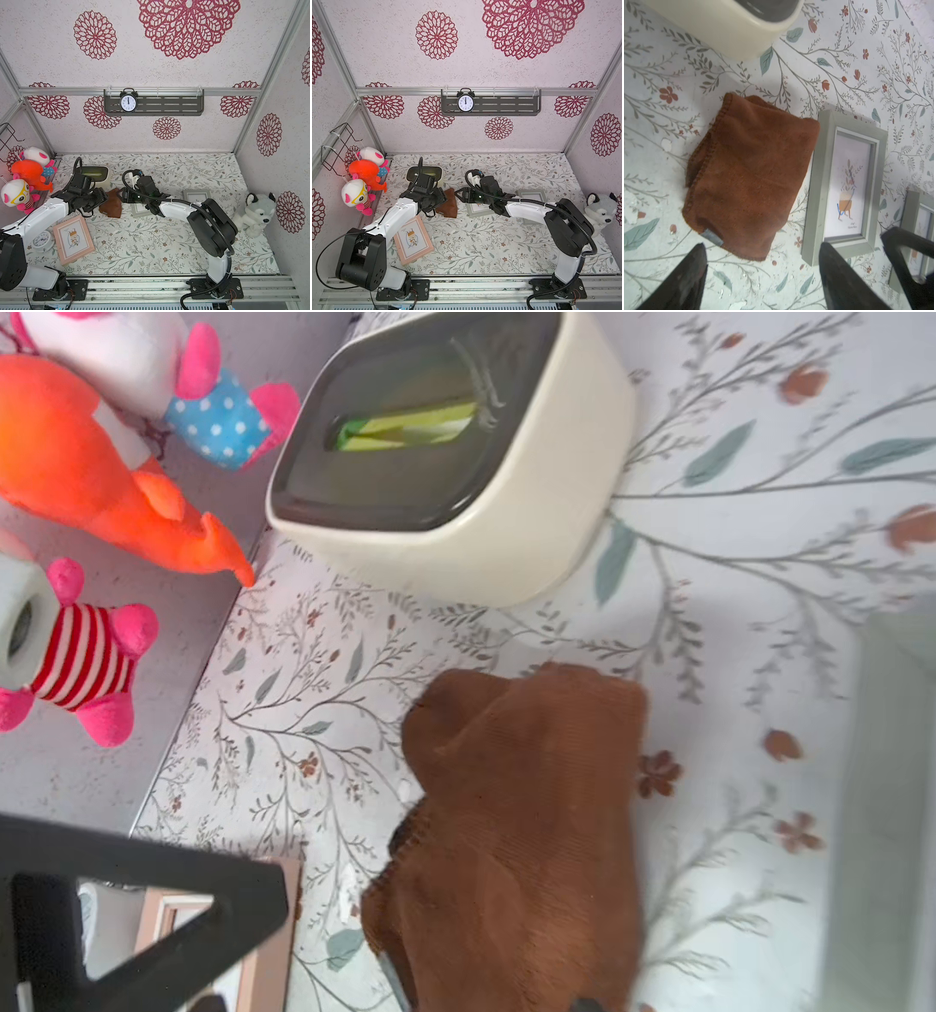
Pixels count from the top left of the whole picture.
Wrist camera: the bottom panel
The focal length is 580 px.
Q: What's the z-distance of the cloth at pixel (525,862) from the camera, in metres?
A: 0.191 m
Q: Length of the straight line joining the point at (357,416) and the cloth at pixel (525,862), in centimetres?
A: 24.7 cm
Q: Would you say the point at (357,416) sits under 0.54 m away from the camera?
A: Yes
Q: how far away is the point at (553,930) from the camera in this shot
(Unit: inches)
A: 7.1 in
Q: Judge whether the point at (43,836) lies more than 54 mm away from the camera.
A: Yes
